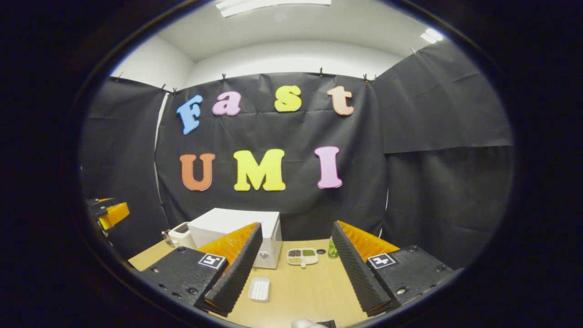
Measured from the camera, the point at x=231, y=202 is 92.6 cm away.
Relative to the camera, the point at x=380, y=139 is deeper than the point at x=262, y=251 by 43.7 cm.
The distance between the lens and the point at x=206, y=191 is 91.3 cm.
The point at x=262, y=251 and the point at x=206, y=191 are 67.8 cm apart.
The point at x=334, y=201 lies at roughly 93.0 cm from the camera.
